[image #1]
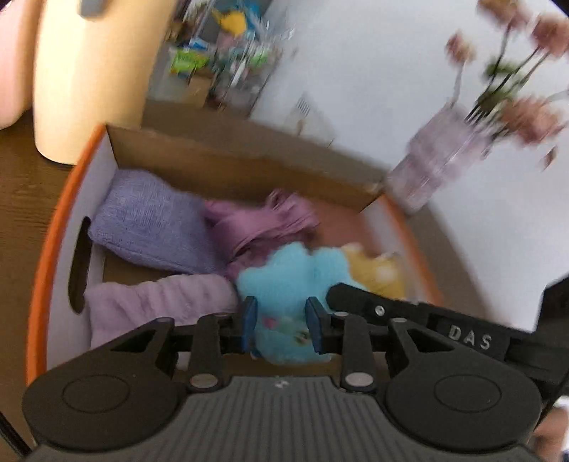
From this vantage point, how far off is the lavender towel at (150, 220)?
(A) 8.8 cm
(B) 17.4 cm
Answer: (B) 17.4 cm
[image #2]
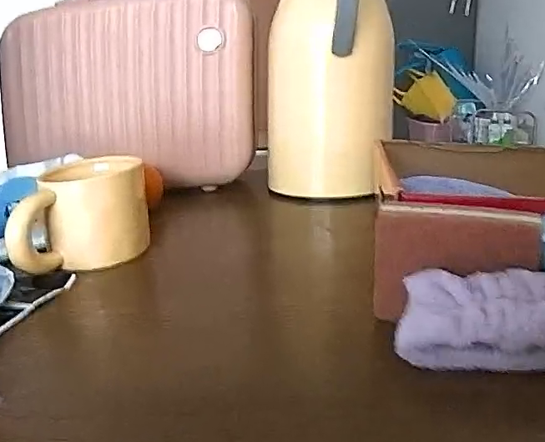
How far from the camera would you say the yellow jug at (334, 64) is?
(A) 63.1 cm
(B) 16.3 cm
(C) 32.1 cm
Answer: (A) 63.1 cm
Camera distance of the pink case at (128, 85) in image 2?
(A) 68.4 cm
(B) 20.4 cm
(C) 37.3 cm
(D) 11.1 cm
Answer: (A) 68.4 cm
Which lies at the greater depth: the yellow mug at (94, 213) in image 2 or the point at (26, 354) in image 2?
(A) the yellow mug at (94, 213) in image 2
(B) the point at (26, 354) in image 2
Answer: (A) the yellow mug at (94, 213) in image 2
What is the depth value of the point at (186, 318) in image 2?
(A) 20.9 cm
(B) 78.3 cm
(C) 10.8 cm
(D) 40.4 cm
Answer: (D) 40.4 cm
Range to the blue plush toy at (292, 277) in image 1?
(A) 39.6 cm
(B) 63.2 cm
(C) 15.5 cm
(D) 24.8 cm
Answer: (C) 15.5 cm
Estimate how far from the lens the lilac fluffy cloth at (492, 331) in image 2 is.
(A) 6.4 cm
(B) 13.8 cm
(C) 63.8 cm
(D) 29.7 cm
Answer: (D) 29.7 cm
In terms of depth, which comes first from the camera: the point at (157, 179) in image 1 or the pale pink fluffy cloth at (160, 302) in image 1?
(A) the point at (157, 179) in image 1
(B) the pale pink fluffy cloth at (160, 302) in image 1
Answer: (B) the pale pink fluffy cloth at (160, 302) in image 1
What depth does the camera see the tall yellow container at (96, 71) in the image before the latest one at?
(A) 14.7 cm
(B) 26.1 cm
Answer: (A) 14.7 cm
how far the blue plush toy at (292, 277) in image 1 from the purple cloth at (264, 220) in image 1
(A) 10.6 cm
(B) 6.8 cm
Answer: (B) 6.8 cm
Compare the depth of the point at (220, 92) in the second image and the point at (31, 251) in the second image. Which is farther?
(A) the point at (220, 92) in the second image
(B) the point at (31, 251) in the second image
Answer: (A) the point at (220, 92) in the second image
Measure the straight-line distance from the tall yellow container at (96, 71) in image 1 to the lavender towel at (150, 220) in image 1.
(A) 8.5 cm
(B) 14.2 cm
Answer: (B) 14.2 cm
